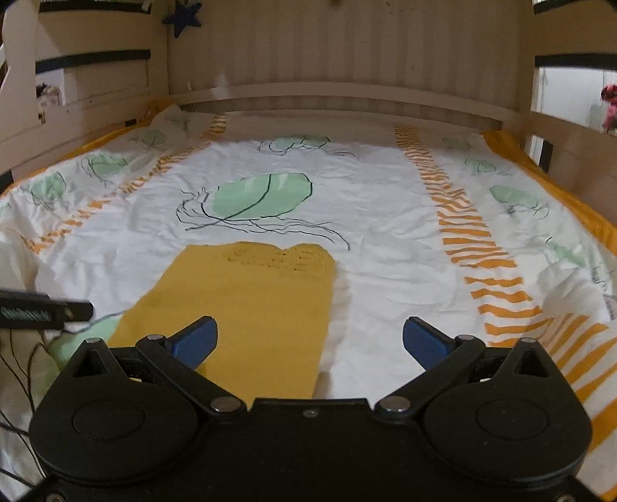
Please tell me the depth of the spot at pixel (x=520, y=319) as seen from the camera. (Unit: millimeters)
It's 262 millimeters away.
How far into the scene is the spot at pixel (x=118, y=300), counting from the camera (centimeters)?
The camera is 29.7 centimeters from the spot at pixel (x=118, y=300).
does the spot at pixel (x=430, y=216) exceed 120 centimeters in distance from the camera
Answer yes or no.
No.
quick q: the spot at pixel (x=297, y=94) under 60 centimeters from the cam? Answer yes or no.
No.
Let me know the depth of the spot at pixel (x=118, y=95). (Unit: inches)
It's about 39.5 inches away.
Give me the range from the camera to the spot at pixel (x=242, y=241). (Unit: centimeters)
Around 41.8 centimeters.
